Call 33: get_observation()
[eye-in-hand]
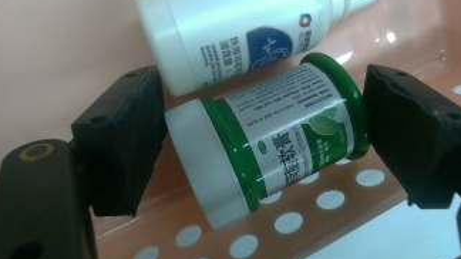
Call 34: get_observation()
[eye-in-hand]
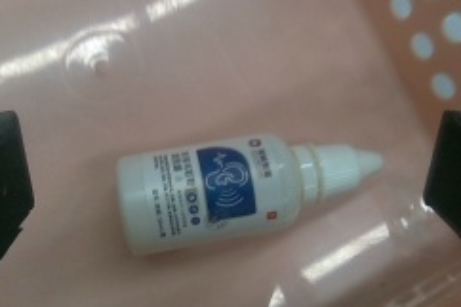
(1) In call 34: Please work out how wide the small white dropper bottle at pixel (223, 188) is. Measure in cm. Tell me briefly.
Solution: Around 2.8 centimetres across.
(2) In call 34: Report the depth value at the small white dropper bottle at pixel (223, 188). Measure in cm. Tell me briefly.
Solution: That's 11.7 centimetres.
